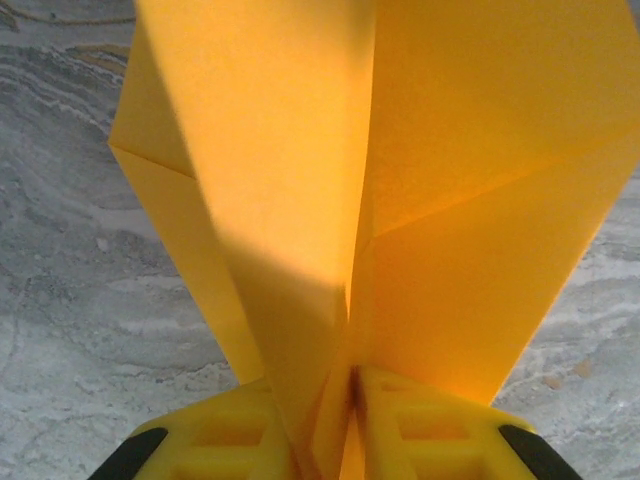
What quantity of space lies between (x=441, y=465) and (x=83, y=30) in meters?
0.101

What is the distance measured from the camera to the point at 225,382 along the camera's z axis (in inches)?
3.69

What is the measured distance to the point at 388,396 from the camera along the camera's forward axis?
0.073 metres

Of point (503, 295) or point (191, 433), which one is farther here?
point (503, 295)

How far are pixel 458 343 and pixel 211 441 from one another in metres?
0.057

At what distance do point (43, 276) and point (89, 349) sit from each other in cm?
2.0

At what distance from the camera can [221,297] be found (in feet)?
0.286

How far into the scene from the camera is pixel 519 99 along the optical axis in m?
0.080

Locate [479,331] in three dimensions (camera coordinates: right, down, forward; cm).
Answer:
(3.5, 2.1, 9.0)

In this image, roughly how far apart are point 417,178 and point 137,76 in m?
0.061

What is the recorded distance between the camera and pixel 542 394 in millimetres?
97

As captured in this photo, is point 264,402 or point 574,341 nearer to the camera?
point 264,402

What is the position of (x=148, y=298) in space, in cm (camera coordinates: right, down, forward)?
(-4.0, 1.3, 8.9)

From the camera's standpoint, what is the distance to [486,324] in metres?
0.089

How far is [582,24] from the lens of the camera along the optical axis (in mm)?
76

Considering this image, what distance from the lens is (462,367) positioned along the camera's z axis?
0.299ft
